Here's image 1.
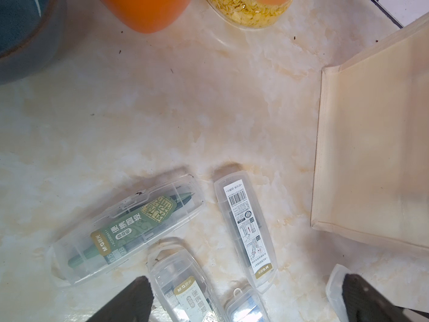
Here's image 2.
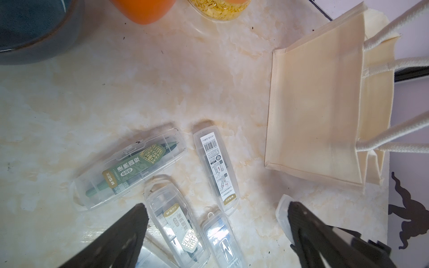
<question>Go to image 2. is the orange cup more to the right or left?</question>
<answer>left</answer>
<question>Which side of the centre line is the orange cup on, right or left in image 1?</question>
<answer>left</answer>
